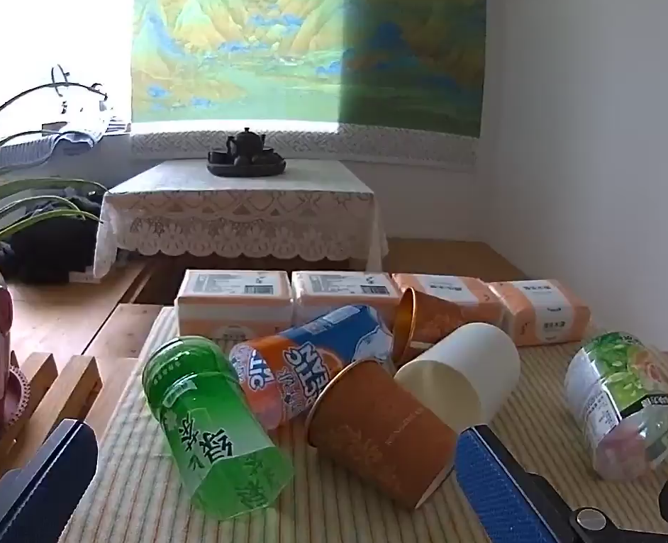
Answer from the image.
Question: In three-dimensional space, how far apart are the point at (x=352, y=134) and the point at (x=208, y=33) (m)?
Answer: 0.72

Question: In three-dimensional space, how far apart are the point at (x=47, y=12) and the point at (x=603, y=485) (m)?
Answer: 2.62

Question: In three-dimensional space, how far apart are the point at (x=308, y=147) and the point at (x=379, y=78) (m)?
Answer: 0.42

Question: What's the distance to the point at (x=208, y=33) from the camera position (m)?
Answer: 1.50

